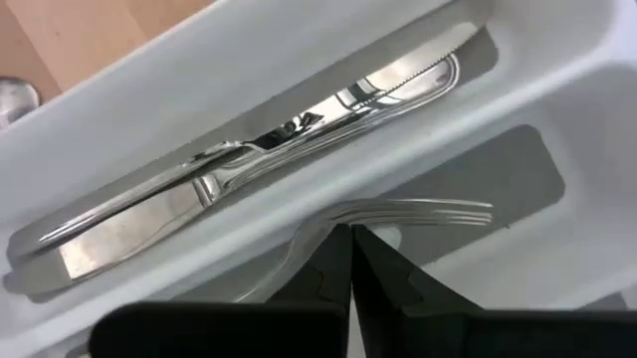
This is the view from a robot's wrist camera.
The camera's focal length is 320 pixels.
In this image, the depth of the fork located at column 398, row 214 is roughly 135mm.
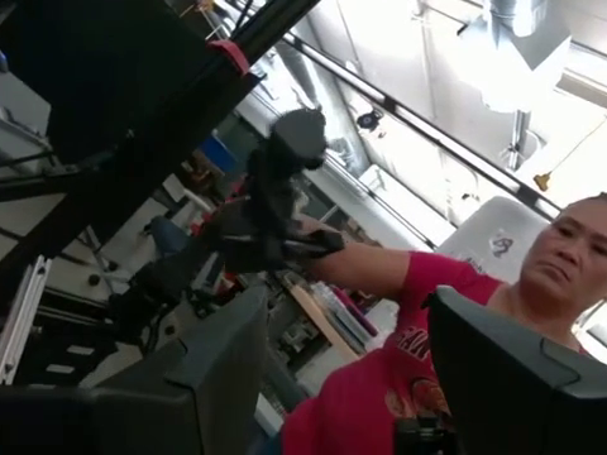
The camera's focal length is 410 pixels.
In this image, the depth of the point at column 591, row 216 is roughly 570mm.
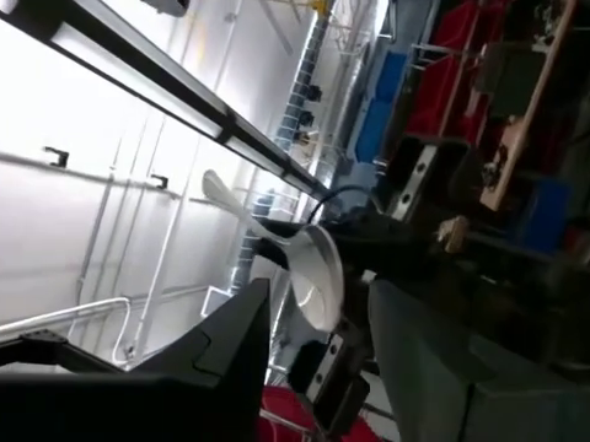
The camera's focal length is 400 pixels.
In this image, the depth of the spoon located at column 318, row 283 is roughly 197mm.
